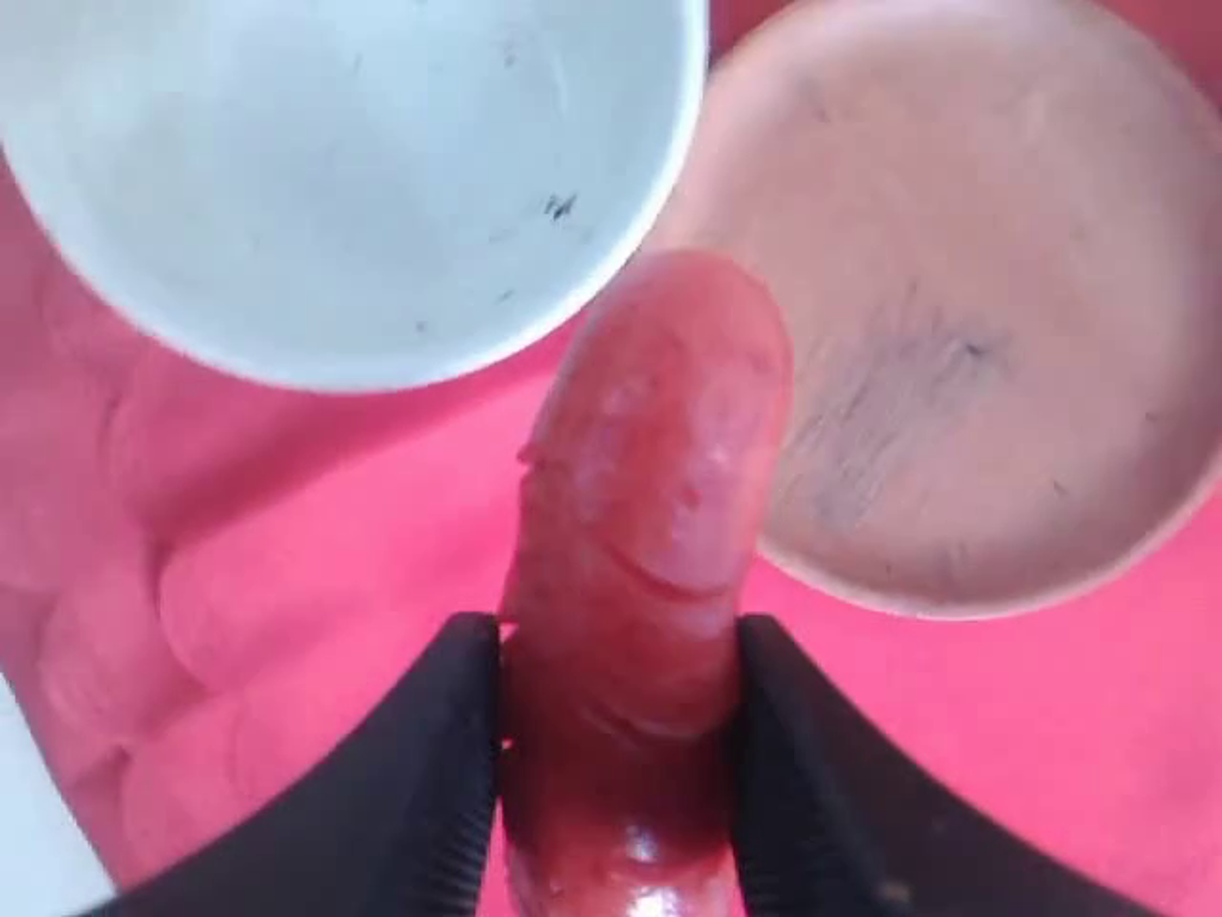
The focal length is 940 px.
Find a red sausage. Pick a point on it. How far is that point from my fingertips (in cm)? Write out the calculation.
Where the fingertips would meet: at (619, 685), depth ≈ 12.0 cm
Red sausage: at (652, 453), depth ≈ 9.7 cm
Ahead = object depth - fingertip depth = 9.7 - 12.0 = -2.3 cm
Right of the fingertips ≈ 0.3 cm
Down from the fingertips ≈ -3.0 cm
Total distance = sqrt(ahead^2 + right^2 + down^2) = sqrt((-2.3)^2 + 0.3^2 + (-3.0)^2) = 3.8 cm
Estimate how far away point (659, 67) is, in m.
0.186
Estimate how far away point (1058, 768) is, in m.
0.230
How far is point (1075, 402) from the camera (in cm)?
22.9
